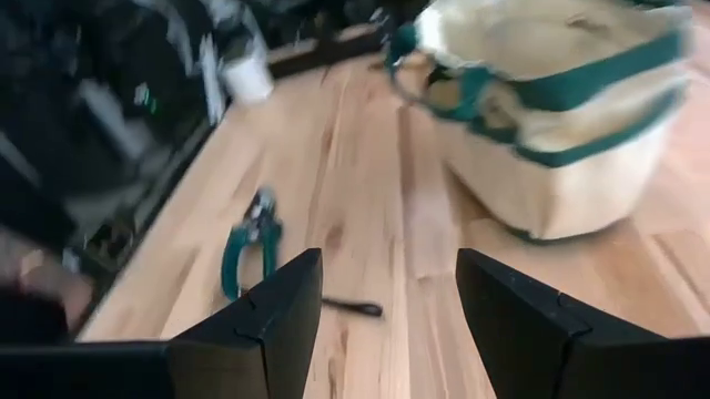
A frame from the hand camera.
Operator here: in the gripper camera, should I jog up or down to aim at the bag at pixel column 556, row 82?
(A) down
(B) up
B

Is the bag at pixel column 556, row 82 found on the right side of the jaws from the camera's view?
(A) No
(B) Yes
B

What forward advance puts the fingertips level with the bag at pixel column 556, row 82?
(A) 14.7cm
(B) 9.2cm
B

